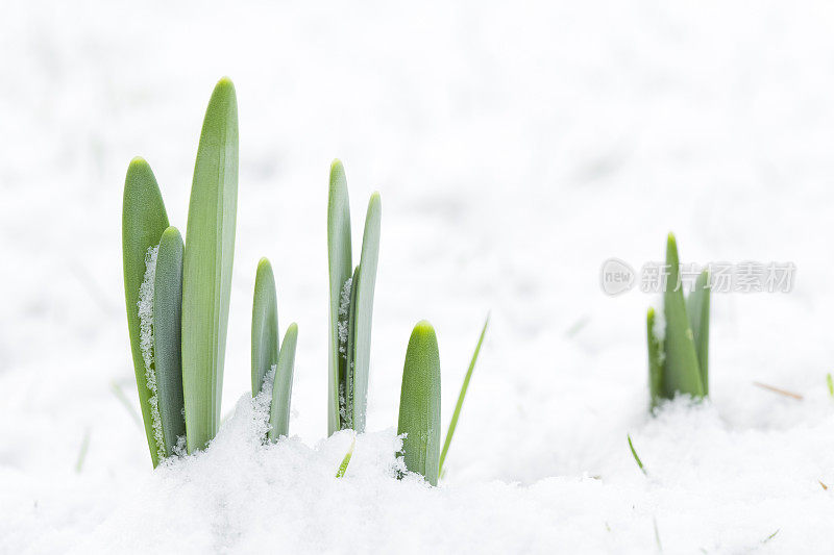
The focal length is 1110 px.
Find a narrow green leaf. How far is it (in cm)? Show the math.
Location: (207, 266)
Opposite edges: (195, 450), (223, 78)
Size in the image = √((223 − 195)² + (450 − 78)²) = 373 px
True size ≈ 8.0 cm
Depth = focal length × true size ÷ size in the image = 1110 × 8.0 ÷ 373 = 23.8 cm
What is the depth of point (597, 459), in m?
0.313
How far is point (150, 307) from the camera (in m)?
0.247
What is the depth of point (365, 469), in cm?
25.1
